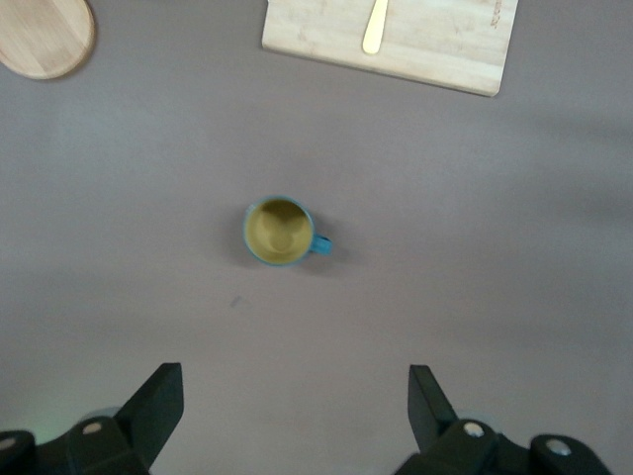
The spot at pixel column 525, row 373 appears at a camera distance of 22.6 in.
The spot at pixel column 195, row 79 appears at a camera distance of 20.6 in.
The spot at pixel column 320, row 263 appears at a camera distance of 21.6 in.
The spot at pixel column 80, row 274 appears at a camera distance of 21.1 in.
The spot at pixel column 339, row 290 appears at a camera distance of 21.8 in.
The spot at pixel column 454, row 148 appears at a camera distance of 21.5 in.
